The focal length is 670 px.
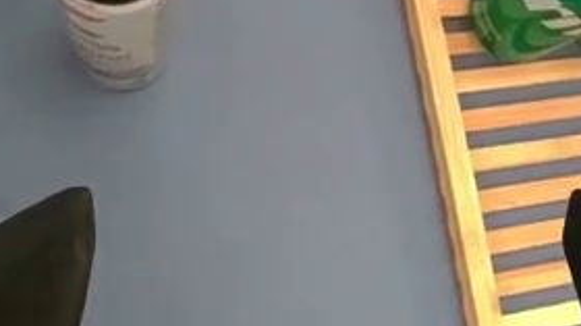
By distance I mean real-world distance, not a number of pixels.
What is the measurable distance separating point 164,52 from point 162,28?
59 millimetres

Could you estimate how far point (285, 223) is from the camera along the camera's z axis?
1.388 ft

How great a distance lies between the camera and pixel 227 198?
417mm

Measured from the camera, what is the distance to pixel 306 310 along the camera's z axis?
0.420 metres

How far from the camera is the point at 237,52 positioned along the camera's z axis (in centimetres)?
42.9

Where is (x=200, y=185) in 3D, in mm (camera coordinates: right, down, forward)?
(-55, 13, 414)

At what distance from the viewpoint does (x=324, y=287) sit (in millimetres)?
424

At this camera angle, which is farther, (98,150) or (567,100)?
(567,100)

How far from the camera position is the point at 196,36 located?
424 millimetres

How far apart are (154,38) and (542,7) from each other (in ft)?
0.710

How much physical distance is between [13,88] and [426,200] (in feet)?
0.880

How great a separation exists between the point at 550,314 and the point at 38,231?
16.55 inches

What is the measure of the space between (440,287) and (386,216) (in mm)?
56

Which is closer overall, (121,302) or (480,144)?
(121,302)

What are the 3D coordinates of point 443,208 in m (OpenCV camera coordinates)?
(0.099, 0.029, 0.446)

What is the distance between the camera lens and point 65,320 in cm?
9.5

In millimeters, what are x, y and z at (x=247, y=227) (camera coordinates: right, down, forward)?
(-26, 39, 418)

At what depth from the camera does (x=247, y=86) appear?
0.428m

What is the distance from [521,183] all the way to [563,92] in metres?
0.074

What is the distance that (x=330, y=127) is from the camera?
43.7 cm

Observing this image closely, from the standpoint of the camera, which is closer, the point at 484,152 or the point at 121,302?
the point at 121,302
